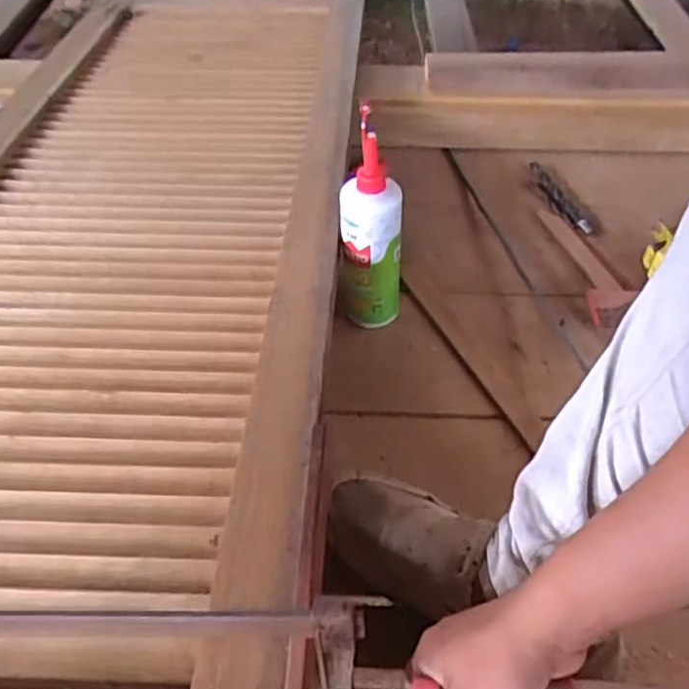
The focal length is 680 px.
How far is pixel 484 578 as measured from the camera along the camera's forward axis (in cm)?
53.0

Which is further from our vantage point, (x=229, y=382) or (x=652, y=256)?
(x=652, y=256)

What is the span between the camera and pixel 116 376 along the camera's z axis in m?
0.634

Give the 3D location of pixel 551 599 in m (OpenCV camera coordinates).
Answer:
(0.120, 0.147, 0.397)

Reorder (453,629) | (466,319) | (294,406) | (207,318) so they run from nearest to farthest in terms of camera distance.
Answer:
(453,629) < (294,406) < (207,318) < (466,319)

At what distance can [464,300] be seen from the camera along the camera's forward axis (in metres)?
0.867

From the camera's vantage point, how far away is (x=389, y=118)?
1051 millimetres

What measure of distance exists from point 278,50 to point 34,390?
74.9 cm

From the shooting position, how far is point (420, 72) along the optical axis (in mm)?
1083

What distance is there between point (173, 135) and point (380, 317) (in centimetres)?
38.6

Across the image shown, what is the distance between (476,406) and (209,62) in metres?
0.755

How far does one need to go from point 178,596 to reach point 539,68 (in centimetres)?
92.7

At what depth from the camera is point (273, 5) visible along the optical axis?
4.176 feet

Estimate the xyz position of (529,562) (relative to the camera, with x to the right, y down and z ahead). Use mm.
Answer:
(134, 156, 494)

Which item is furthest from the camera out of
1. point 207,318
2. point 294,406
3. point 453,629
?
point 207,318

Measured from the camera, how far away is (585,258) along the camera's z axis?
0.897m

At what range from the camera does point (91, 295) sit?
2.347 ft

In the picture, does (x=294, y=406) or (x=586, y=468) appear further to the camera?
(x=294, y=406)

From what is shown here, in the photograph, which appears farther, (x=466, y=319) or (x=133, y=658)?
(x=466, y=319)

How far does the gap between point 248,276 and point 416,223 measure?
1.090 feet

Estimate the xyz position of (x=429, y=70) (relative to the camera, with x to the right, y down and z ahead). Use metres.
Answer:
(0.134, -0.434, 1.053)

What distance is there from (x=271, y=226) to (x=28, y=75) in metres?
0.704

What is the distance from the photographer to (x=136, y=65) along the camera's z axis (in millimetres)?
1101
